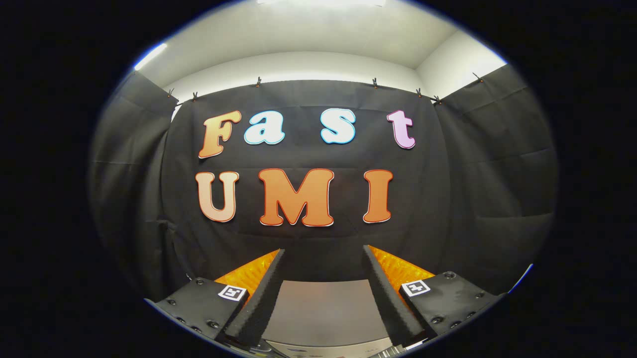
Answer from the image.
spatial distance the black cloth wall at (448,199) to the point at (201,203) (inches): 63.4
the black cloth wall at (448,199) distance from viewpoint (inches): 33.9
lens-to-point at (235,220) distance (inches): 29.9
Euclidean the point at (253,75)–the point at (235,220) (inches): 50.2
